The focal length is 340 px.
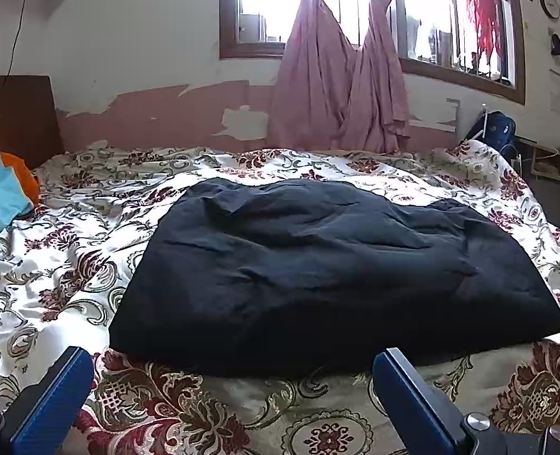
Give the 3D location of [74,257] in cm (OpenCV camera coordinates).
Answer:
(-38.2, 5.1, 54.7)

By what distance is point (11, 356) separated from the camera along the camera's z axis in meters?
0.29

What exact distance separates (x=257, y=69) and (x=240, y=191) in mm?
1230

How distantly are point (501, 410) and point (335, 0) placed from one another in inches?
68.95

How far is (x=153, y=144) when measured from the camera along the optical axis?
1.55m

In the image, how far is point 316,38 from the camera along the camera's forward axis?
1.39 metres

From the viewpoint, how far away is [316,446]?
26.4 centimetres

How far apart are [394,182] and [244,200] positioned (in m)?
0.57

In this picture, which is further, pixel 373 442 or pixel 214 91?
pixel 214 91

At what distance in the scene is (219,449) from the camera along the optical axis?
0.24m

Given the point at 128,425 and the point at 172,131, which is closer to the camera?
the point at 128,425

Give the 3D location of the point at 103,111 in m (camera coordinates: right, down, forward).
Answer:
(-0.857, -0.600, 1.458)

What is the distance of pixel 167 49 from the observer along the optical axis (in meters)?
1.40

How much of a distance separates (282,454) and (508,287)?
0.30 m

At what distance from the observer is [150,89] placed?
145.5 centimetres

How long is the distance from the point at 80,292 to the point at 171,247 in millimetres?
128

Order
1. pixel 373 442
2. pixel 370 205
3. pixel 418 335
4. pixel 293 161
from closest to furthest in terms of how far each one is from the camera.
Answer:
pixel 373 442 → pixel 418 335 → pixel 370 205 → pixel 293 161

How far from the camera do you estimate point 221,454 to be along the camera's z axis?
9.26 inches

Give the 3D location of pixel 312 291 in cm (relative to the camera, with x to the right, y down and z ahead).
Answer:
(3.1, 5.8, 30.6)

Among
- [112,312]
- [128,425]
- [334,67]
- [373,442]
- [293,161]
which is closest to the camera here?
[128,425]

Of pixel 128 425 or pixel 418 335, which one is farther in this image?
pixel 418 335

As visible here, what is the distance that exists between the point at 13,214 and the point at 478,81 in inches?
87.07

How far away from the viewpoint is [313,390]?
0.32 m
